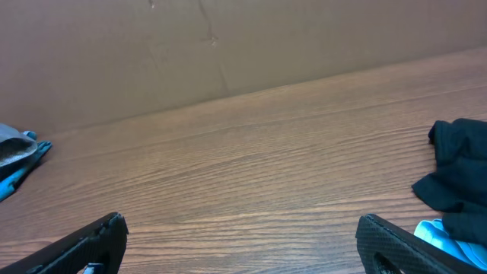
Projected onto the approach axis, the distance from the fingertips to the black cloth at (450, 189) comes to 14.1 centimetres.
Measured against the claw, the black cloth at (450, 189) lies right.
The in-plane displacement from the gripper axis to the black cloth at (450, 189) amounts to 22.0 centimetres right and 8.7 centimetres down.
